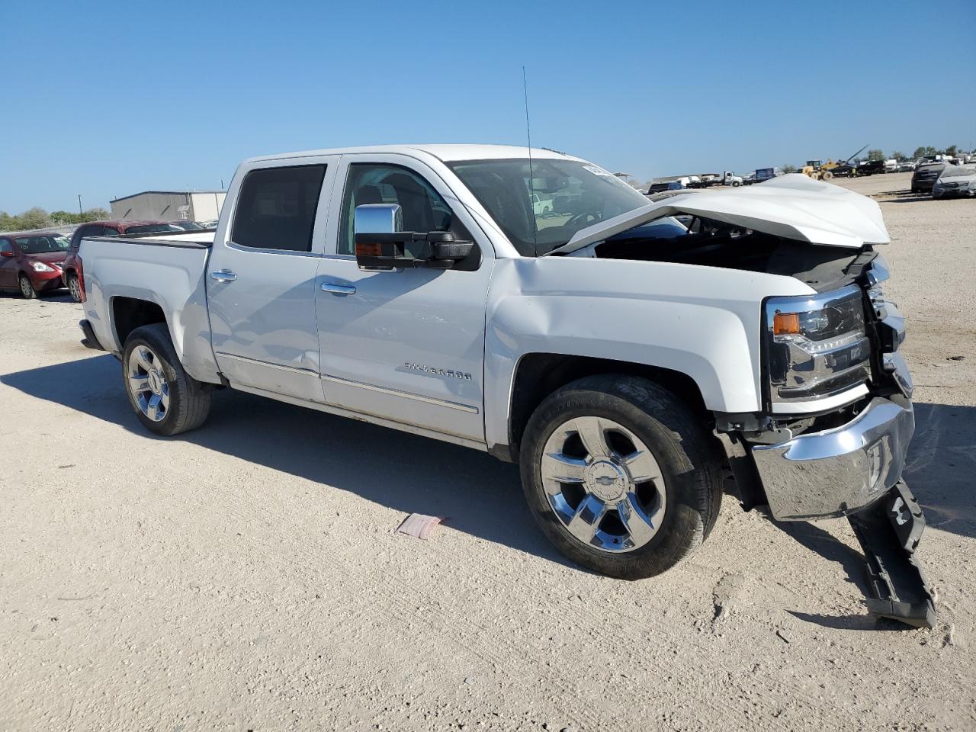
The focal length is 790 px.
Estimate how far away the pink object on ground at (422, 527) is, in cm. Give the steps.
Opposite edges: (396, 531), (442, 519)
Physical span ≈ 25.6 cm
Apparent span = √((442 - 396)² + (531 - 519)²) = 48 px
Depth = focal length · physical span / apparent span = 790 · 25.6 / 48 = 421.3 cm
